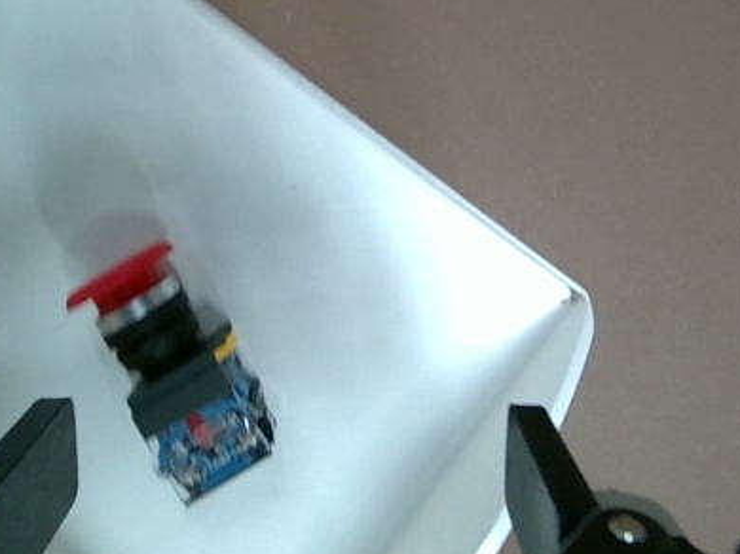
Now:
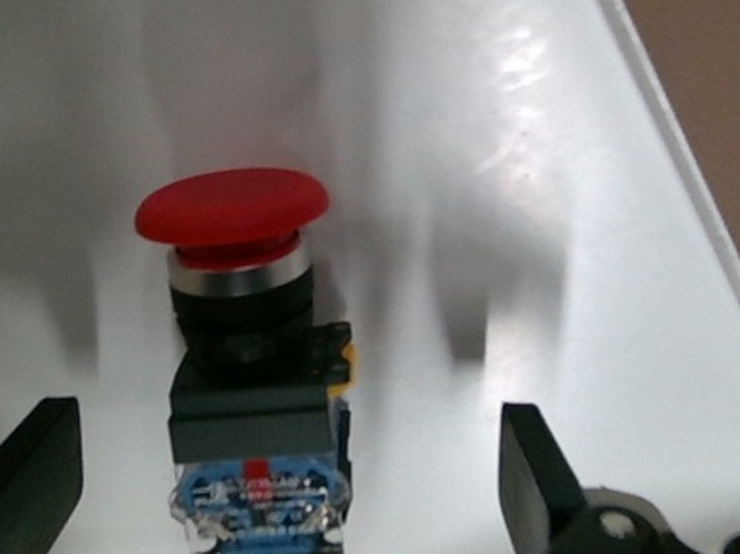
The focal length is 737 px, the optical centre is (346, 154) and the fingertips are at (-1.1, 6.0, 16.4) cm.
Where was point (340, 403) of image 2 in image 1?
[233, 357]
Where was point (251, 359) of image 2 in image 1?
[161, 354]
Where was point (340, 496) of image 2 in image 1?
[254, 415]
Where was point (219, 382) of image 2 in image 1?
[150, 378]
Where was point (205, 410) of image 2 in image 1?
[149, 399]
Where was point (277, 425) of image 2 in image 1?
[194, 388]
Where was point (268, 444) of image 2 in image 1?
[194, 402]
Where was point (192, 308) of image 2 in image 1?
[118, 341]
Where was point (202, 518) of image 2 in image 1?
[178, 471]
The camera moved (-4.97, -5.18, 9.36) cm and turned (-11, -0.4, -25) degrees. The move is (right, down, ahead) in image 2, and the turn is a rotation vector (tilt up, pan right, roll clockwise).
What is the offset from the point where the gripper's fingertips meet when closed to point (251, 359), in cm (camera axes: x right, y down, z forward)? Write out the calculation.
Match in image 1: (161, 354)
Lens distortion: small
Without the rotation = (161, 354) rotated by (11, 0.4, 25) degrees = (135, 120)
Shift in y = 120 - 359 = -239 px
Pixels from centre = 120 - 154 = -34 px
Depth = (focal length * move down - pixels from centre * move ahead) / shift = (737 * (-5.18) - (-34) * 9.36) / (-239) = (-3817.66 - (-318.24)) / (-239) = -3499.42 / (-239) = 14.6 cm
Right of the camera = (x - centre x) * depth / focal length = (251 - 346) * 14.6 / 737 = -1.9 cm
Down from the camera = (y - centre y) * depth / focal length = (359 - 154) * 14.6 / 737 = 4.1 cm
Offset = (right, down, depth) - fingertips = (-1.9, 4.1, 14.6) - (-1.1, 6.0, 16.4) = (-0.8, -1.9, -1.8) cm
Between the fingers? no
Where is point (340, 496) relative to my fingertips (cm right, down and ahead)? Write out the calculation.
Match in image 1: (254, 415)
Lens distortion: small
Without the rotation = (254, 415) rotated by (11, 0.4, 25) degrees = (195, 210)
Shift in y = 210 - 496 = -286 px
Pixels from centre = 210 - 154 = 56 px
Depth = (focal length * move down - pixels from centre * move ahead) / shift = (737 * (-5.18) - 56 * 9.36) / (-286) = (-3817.66 - 524.16) / (-286) = -4341.82 / (-286) = 15.2 cm
Right of the camera = (x - centre x) * depth / focal length = (340 - 346) * 15.2 / 737 = -0.1 cm
Down from the camera = (y - centre y) * depth / focal length = (496 - 154) * 15.2 / 737 = 7.1 cm
Offset = (right, down, depth) - fingertips = (-0.1, 7.1, 15.2) - (-1.1, 6.0, 16.4) = (1.0, 1.1, -1.2) cm
Between the fingers? yes
